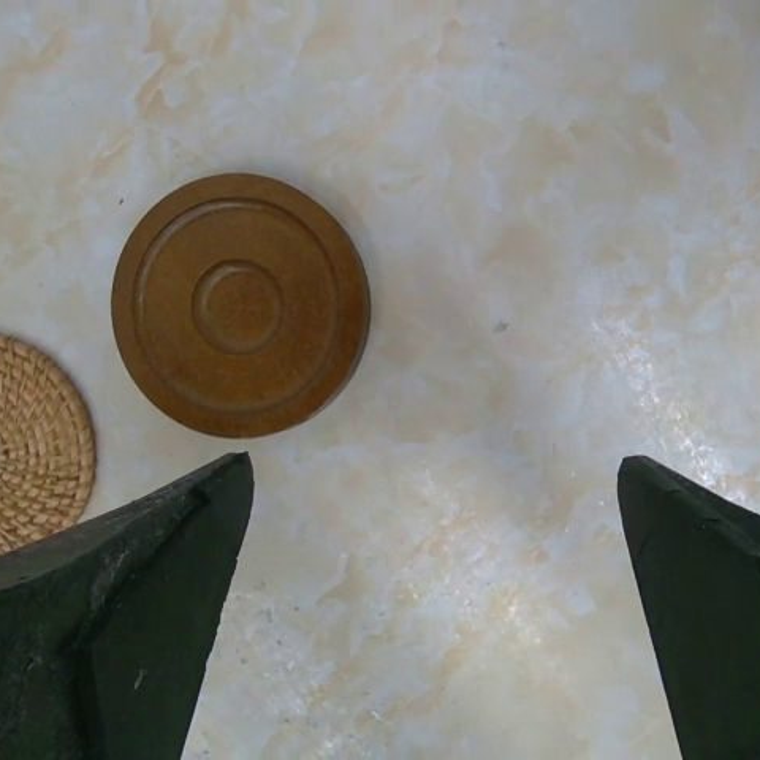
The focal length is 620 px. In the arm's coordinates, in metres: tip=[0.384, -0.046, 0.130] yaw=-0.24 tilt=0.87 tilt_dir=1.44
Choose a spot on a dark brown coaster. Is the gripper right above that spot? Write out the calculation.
Dark brown coaster: at (241, 304)
Where the gripper would land: (470, 430)
Gap right in the image ≈ -0.096 m
Gap up in the image ≈ 0.052 m
Image right, in the arm's axes = (cos(yaw), sin(yaw)) = (cos(-0.24), sin(-0.24)) = (0.971, -0.238)
Image up, in the arm's axes = (-sin(yaw), cos(yaw)) = (0.238, 0.971)
Move = gap right × image right + gap up × image up = -0.096 × (0.971, -0.238) + 0.052 × (0.238, 0.971) = (-0.081, 0.073) m
Goal = tip + move = (0.384, -0.046) + (-0.081, 0.073) = (0.303, 0.027) m
Length of the move = √((-0.081)² + 0.073²) = 0.109 m
Lined up (within 0.02 m)? 0.109 ≥ 0.02, so no
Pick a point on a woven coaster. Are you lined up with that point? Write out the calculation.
Woven coaster: at (19, 452)
Where the gripper would land: (470, 430)
Gap right in the image ≈ -0.200 m
Gap up in the image ≈ -0.014 m
Image right, in the arm's axes = (cos(yaw), sin(yaw)) = (cos(-0.24), sin(-0.24)) = (0.971, -0.238)
Image up, in the arm's axes = (-sin(yaw), cos(yaw)) = (0.238, 0.971)
Move = gap right × image right + gap up × image up = -0.200 × (0.971, -0.238) + (-0.014) × (0.238, 0.971) = (-0.198, 0.034) m
Goal = tip + move = (0.384, -0.046) + (-0.198, 0.034) = (0.186, -0.012) m
Length of the move = √((-0.198)² + 0.034²) = 0.201 m
Lined up (within 0.02 m)? 0.201 ≥ 0.02, so no
